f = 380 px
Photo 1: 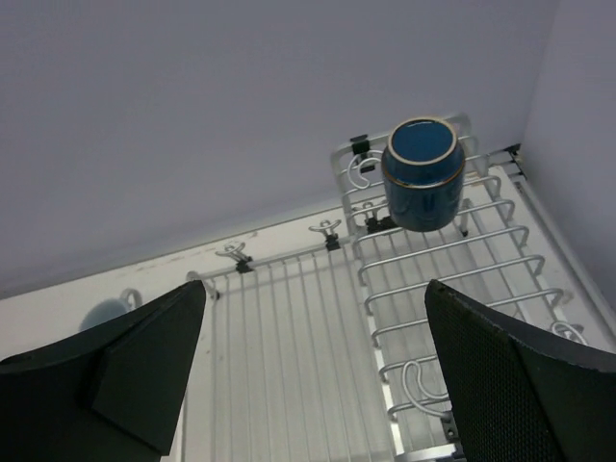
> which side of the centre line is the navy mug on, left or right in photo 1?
Right
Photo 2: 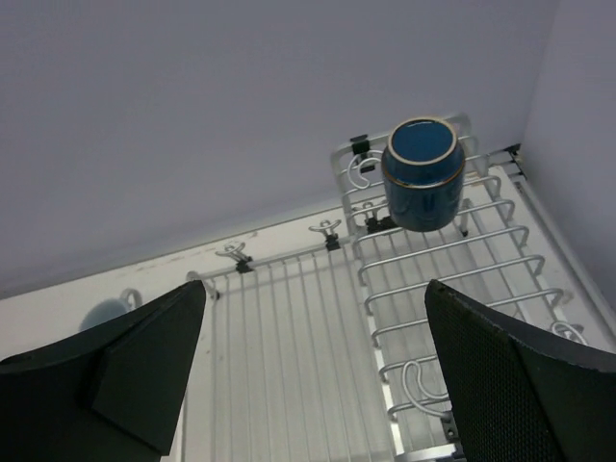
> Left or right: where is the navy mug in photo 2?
Right
